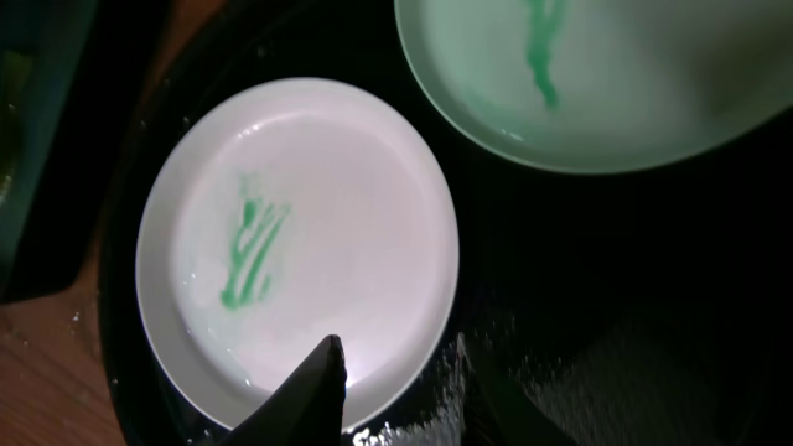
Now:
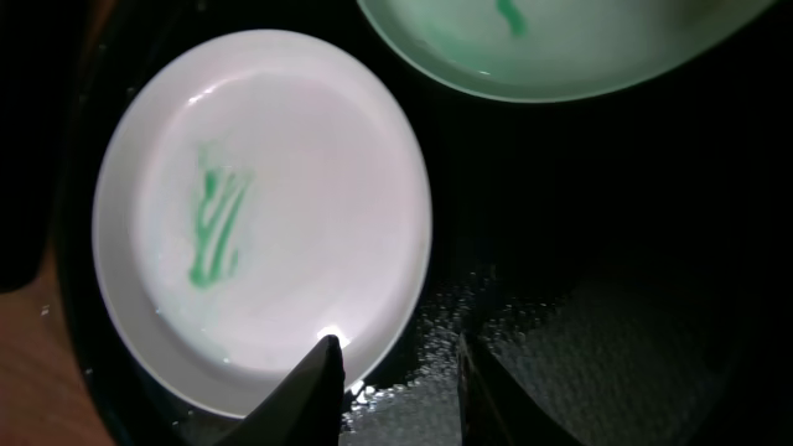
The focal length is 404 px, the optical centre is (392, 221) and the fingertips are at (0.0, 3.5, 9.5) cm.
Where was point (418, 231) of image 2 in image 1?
[445, 276]
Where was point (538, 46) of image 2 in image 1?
[570, 119]
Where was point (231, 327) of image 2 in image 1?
[254, 350]
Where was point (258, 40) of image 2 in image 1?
[310, 87]
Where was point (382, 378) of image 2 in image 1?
[398, 415]
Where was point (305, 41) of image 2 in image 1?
[354, 92]
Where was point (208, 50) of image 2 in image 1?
[262, 91]
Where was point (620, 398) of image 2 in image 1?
out of view
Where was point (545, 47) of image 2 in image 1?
[576, 121]
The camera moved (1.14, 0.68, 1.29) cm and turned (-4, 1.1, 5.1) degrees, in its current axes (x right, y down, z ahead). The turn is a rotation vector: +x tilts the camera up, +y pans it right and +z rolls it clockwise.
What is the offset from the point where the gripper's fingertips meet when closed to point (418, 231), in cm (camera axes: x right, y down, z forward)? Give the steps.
Same point in image 1: (445, 276)
Lens distortion: small
With the camera's turn undone = (445, 276) rotated by (4, -1.1, -5.1) degrees = (440, 243)
Disparity in x = 440 - 418 = 22 px
Pixels from centre = 440 - 392 = 48 px
Depth = (focal length * move right - pixels from centre * move ahead) / disparity = (404 * 1.14 - 48 * 1.29) / 22 = (460.56 - 61.92) / 22 = 398.64 / 22 = 18.1 cm
Right of the camera = (x - centre x) * depth / focal length = (418 - 392) * 18.1 / 404 = 1.2 cm
Down from the camera = (y - centre y) * depth / focal length = (231 - 221) * 18.1 / 404 = 0.4 cm
Offset = (right, down, depth) - fingertips = (1.2, 0.4, 18.1) - (0.0, 3.5, 9.5) = (1.2, -3.1, 8.6) cm
Would closing now pinch that exact spot? no
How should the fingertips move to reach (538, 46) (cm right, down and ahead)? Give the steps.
Same point in image 1: (570, 119)
Lens distortion: small
With the camera's turn undone = (570, 119) rotated by (4, -1.1, -5.1) degrees = (553, 74)
Disparity in y = 74 - 46 = 28 px
Pixels from centre = 74 - 221 = -147 px
Depth = (focal length * move down - pixels from centre * move ahead) / disparity = (404 * 0.68 - (-147) * 1.29) / 28 = (274.72 - (-189.63)) / 28 = 464.35 / 28 = 16.6 cm
Right of the camera = (x - centre x) * depth / focal length = (538 - 392) * 16.6 / 404 = 6.0 cm
Down from the camera = (y - centre y) * depth / focal length = (46 - 221) * 16.6 / 404 = -7.2 cm
Offset = (right, down, depth) - fingertips = (6.0, -7.2, 16.6) - (0.0, 3.5, 9.5) = (6.0, -10.7, 7.1) cm
Would closing now pinch that exact spot? no
